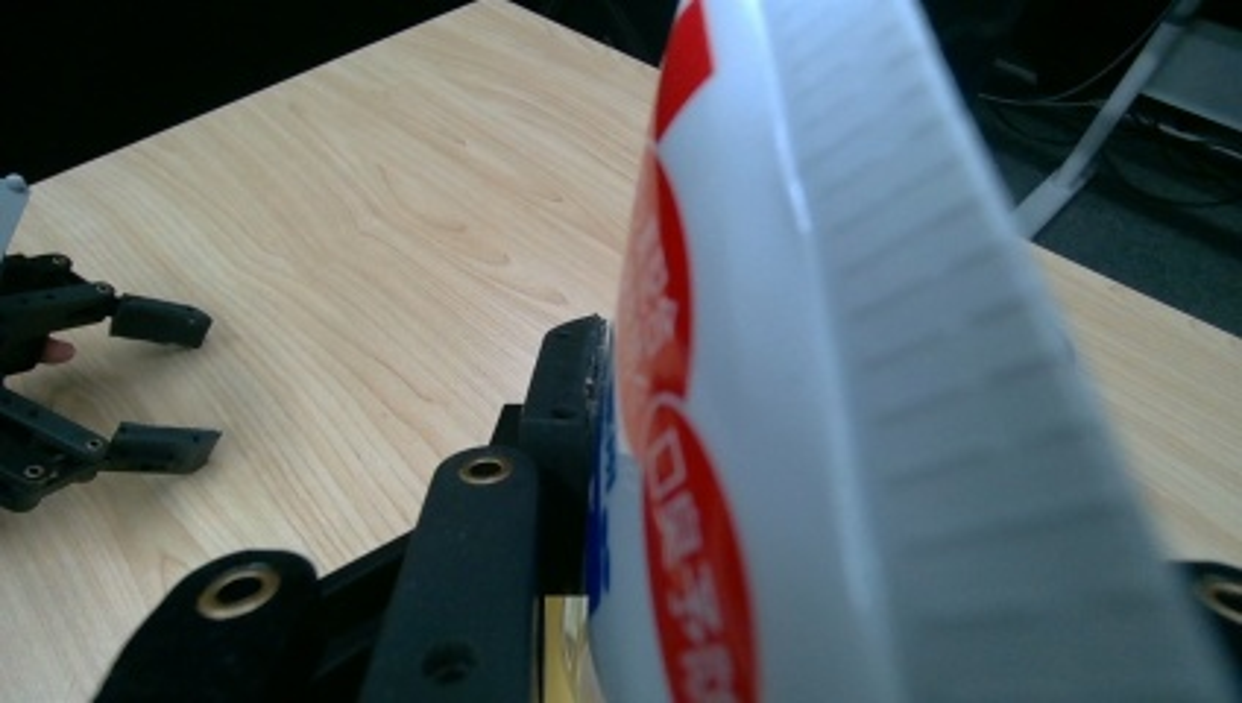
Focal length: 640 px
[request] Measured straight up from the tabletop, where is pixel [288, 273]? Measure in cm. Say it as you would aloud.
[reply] Zero centimetres
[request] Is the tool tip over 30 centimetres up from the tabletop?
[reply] No
